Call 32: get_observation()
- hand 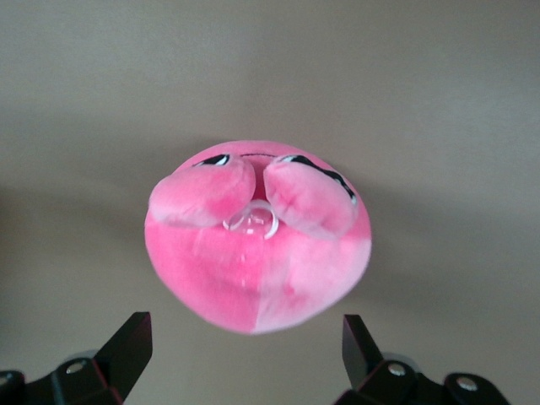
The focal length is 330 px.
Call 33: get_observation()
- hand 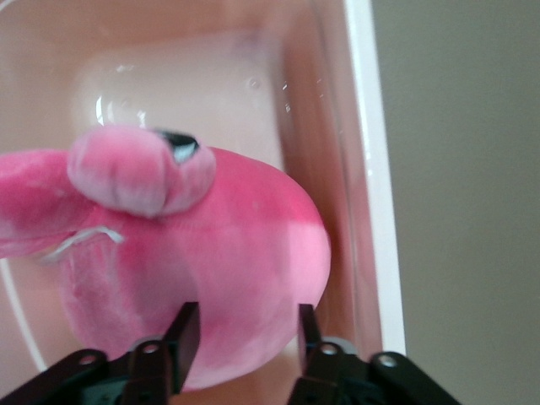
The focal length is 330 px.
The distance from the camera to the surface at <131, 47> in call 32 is 303 mm.
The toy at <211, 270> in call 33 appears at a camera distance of 170 mm.
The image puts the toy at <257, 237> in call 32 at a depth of 197 mm.
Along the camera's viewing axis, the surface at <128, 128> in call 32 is 322 mm out.
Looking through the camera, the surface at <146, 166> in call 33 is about 139 mm away.
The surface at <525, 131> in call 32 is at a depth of 312 mm.
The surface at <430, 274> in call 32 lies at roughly 351 mm from the camera.
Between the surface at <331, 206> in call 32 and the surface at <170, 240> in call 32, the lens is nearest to the surface at <331, 206> in call 32.
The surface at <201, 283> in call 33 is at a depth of 169 mm.
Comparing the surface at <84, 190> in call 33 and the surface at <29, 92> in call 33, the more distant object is the surface at <29, 92> in call 33.
